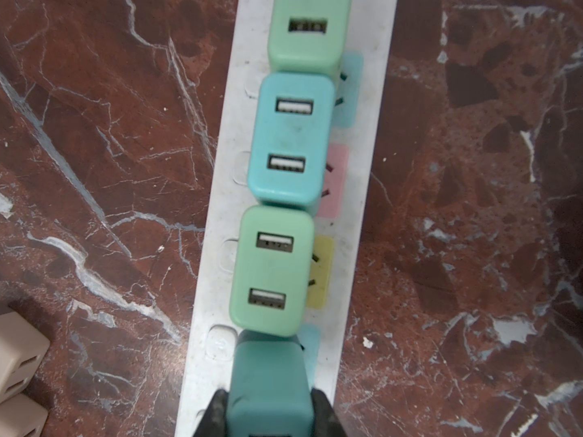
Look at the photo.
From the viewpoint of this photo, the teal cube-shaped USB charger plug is 9.0 centimeters away.
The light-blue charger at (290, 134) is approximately 2.5 centimeters in width.
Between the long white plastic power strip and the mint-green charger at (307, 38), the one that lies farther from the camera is the long white plastic power strip.
